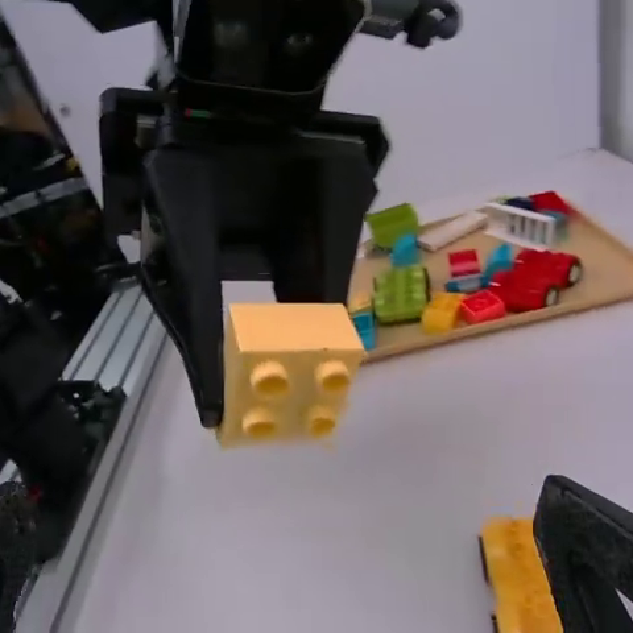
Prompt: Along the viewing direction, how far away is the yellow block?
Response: 12.3 centimetres

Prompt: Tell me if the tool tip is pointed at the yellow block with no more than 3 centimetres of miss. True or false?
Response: true

